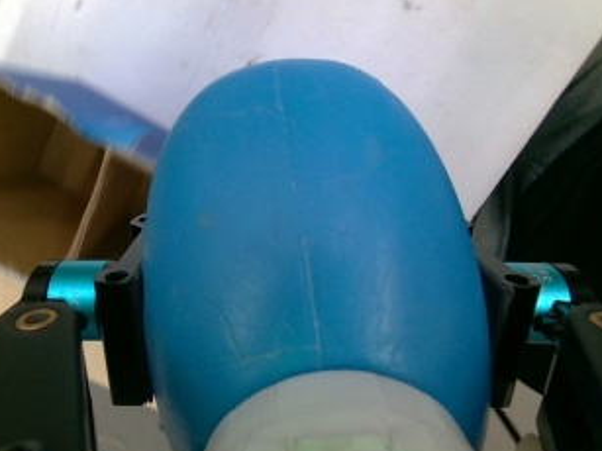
<question>Guess how far the box is from the lens. [cm] Roughly is fine.</question>
<answer>Around 28 cm.</answer>
<question>Is the separation between the surface at 412,42 and the camera under 90 cm? Answer yes or no.</question>
<answer>Yes.</answer>
<question>Looking at this photo, what's the depth of the surface at 399,28 in cm? Roughly is fine.</question>
<answer>Around 38 cm.</answer>
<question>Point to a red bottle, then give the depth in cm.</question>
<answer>I don't see a red bottle.</answer>
